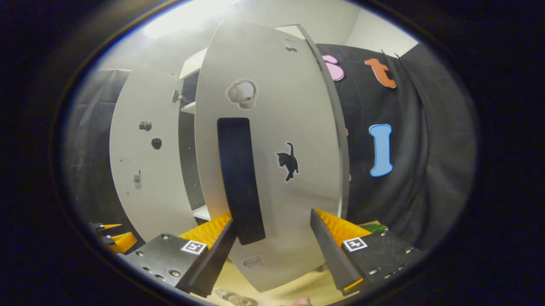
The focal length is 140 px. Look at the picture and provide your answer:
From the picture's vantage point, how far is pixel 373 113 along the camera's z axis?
0.510 metres

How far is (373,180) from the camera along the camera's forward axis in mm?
546

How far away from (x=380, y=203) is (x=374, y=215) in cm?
9.7

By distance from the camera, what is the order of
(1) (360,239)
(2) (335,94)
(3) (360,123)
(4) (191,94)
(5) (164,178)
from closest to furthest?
1. (1) (360,239)
2. (2) (335,94)
3. (5) (164,178)
4. (4) (191,94)
5. (3) (360,123)

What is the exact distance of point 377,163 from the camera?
1.747 ft

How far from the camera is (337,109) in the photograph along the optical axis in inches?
9.37

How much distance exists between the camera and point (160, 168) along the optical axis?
30.2 cm

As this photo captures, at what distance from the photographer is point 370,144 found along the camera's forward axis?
0.537 metres

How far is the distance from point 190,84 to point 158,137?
307 millimetres

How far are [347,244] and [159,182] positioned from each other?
448mm

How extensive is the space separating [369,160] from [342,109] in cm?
31.6

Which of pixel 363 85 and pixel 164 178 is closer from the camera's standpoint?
pixel 164 178

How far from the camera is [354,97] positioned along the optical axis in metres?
0.529

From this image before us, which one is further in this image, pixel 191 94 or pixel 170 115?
pixel 191 94

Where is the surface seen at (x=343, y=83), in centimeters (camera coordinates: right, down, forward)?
(36.6, -42.8, 53.3)

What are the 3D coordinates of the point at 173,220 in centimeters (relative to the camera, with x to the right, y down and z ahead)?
(-31.8, 23.3, 30.0)

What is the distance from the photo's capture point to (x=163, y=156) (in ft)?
1.041

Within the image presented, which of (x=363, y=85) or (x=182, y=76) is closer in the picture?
(x=182, y=76)

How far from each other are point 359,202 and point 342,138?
1.875 feet

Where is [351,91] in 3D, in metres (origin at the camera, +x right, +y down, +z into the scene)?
(0.402, -0.377, 0.528)

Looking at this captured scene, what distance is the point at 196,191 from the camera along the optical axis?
0.463 metres

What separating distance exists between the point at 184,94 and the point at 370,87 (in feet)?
2.899

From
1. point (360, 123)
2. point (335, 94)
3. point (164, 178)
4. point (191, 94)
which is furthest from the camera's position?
point (360, 123)
